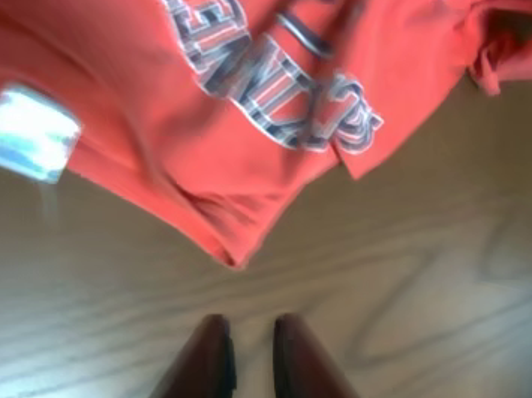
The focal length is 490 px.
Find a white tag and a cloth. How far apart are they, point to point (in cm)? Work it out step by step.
White tag: at (27, 136), depth ≈ 21.7 cm
Cloth: at (254, 30), depth ≈ 26.3 cm
Offset across the image ≈ 11.8 cm
Depth offset = 26.3 - 21.7 = 4.6 cm
Total distance = √(offset across the image² + depth offset²) = √(11.8² + 4.6²) = 12.7 cm
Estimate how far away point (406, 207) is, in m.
0.331
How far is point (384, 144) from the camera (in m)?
0.297
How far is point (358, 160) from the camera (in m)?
0.287
